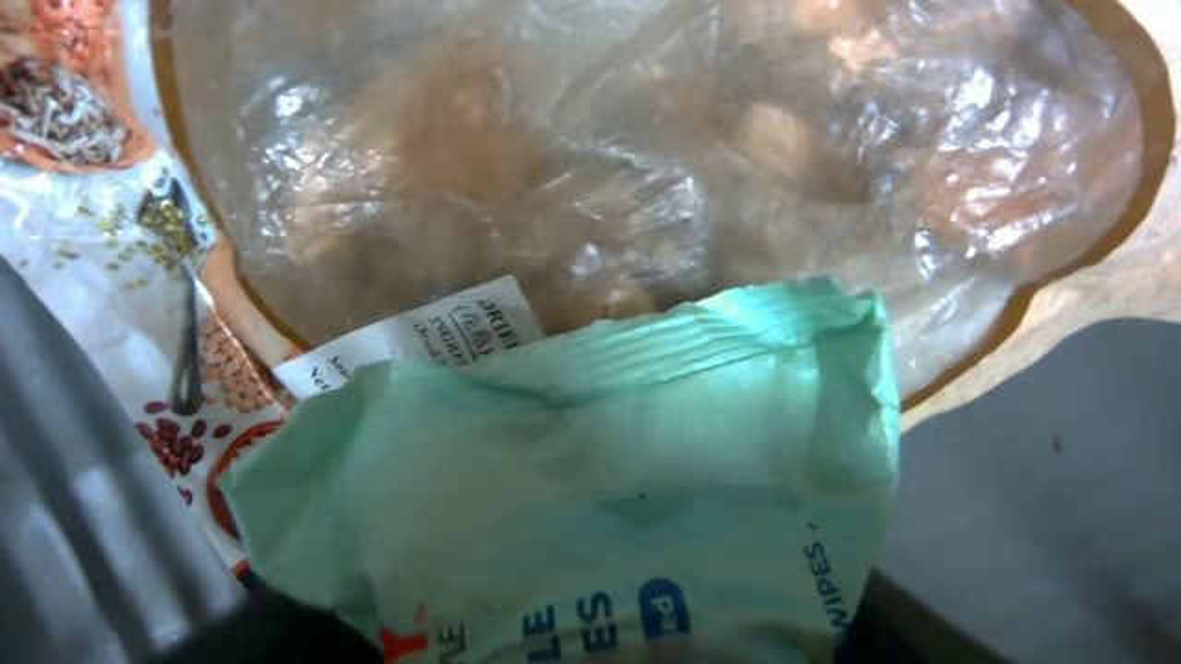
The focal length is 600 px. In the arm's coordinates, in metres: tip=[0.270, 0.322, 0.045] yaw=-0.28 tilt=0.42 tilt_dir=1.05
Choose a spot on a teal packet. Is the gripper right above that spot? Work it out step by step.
Teal packet: at (609, 495)
Spot straight below the gripper: (586, 546)
Error right in the image: about -0.001 m
Error up in the image: about 0.016 m
Image right, in the arm's axes = (cos(yaw), sin(yaw)) = (cos(-0.28), sin(-0.28)) = (0.961, -0.276)
Image up, in the arm's axes = (-sin(yaw), cos(yaw)) = (0.276, 0.961)
Move = error right * image right + error up * image up = -0.001 * (0.961, -0.276) + 0.016 * (0.276, 0.961) = (0.003, 0.016) m
New position = tip + move = (0.270, 0.322) + (0.003, 0.016) = (0.273, 0.338) m
Distance to move = sqrt(0.003^2 + 0.016^2) = 0.016 m
Lined up (within 0.02 m)? 0.016 < 0.02, so yes
